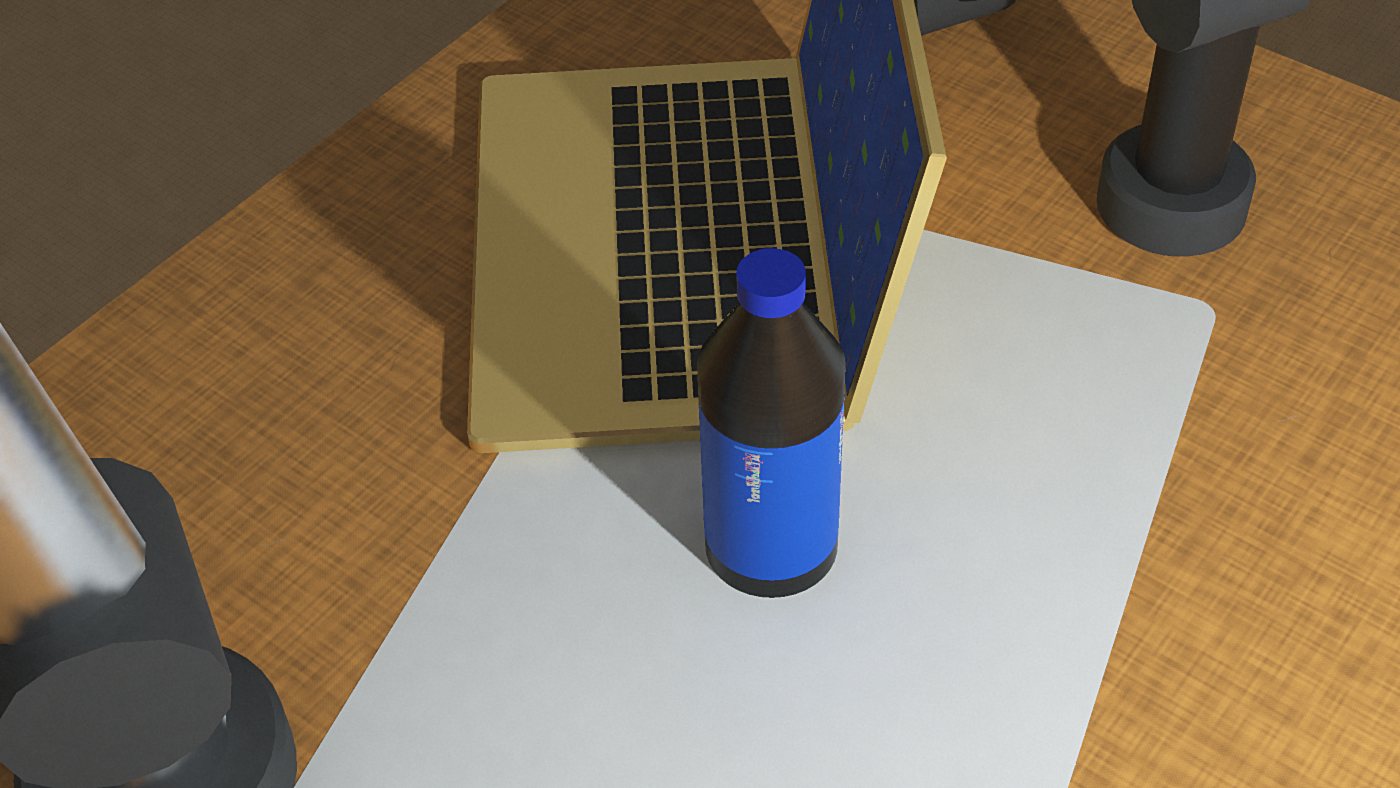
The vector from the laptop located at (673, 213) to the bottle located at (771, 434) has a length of 29 cm.
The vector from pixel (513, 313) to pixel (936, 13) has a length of 33 cm.
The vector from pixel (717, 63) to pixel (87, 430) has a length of 45 cm.
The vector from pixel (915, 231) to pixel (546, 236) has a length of 28 cm.
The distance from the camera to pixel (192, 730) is 78 cm.
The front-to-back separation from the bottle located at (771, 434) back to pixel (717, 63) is 36 cm.
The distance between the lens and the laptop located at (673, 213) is 112 cm.
